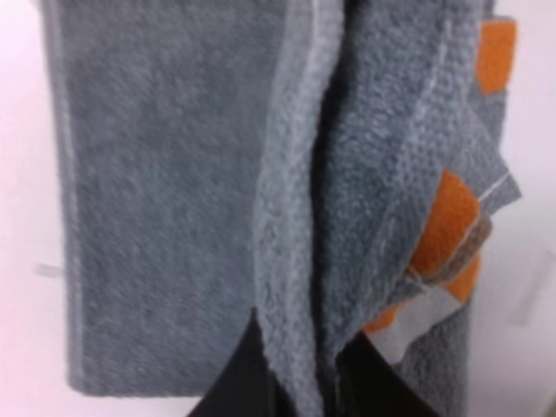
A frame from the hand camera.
Tell me how far into the scene pixel (512, 221) sits, measured from the camera. (Unit: meters) Leave out the unit. 0.238
From the camera, how far is pixel (509, 399)? (Unit: meters) Leave out the unit. 0.262
hey which is further back, pixel (23, 241) or pixel (500, 325) pixel (500, 325)
Give the depth of pixel (24, 63) relative to the camera. (Unit: meters) Leave out the unit. 0.185
How far is it from pixel (12, 272) over to pixel (500, 325)? (Unit: meters) Leave out the unit. 0.213
i need the depth for pixel (532, 155)
(Unit: meters) Leave out the unit. 0.231
How far away from the viewer does pixel (12, 272) sit? (Unit: meters) Leave out the unit. 0.203
